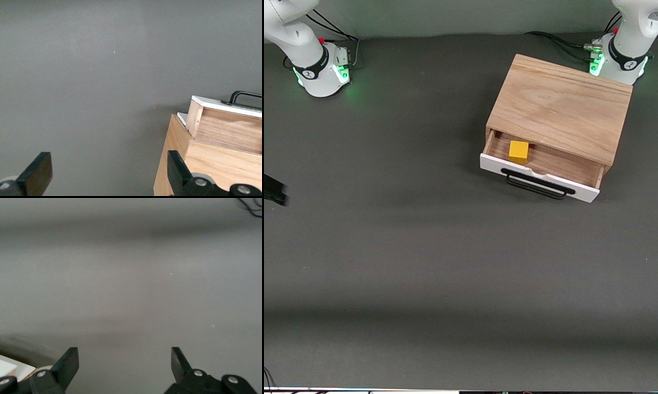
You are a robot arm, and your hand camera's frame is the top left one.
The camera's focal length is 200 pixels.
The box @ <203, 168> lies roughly 31.2 centimeters from the fingertips.
